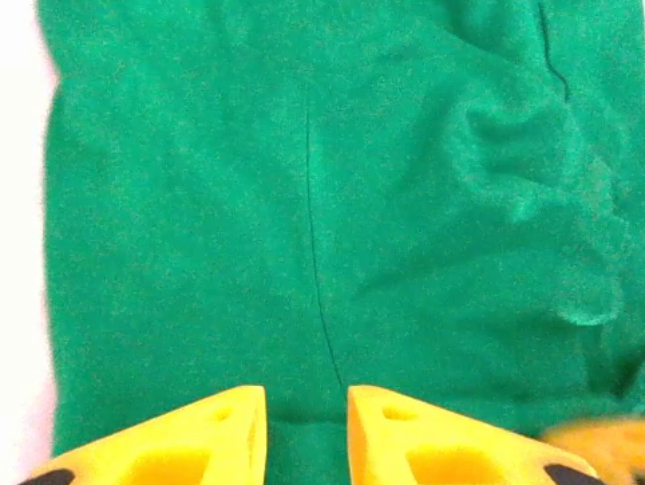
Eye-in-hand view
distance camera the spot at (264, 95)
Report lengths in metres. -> 0.173 meters
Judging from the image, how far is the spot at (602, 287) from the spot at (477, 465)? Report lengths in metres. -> 0.159 meters
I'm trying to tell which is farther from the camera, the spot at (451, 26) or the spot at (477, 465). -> the spot at (451, 26)
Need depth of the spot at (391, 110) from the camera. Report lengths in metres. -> 0.191 meters
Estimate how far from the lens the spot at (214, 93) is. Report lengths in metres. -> 0.167 meters
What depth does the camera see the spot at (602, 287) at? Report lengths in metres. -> 0.205 meters
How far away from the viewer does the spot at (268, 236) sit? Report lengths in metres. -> 0.172 meters
